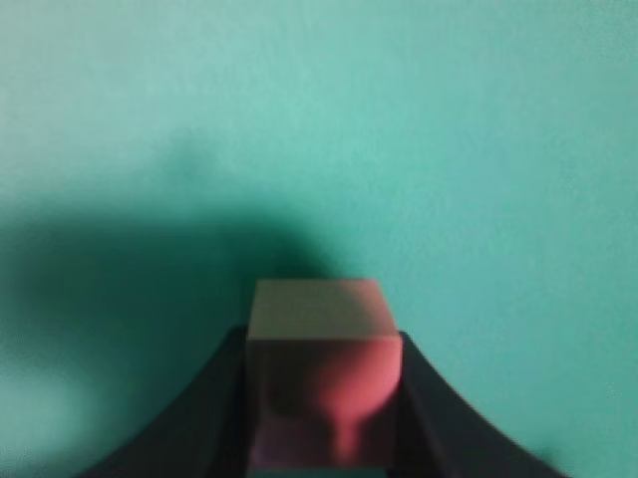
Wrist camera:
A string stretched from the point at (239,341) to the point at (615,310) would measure 0.113 m.
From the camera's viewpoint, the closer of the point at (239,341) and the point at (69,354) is the point at (239,341).
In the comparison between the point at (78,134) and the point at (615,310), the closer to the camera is the point at (78,134).
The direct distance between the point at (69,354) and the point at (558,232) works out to 0.138 m.
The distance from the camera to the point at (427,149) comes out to 0.129 m.
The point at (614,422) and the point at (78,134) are 0.179 m apart.
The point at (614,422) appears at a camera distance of 0.157 m.
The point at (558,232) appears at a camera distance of 0.139 m.
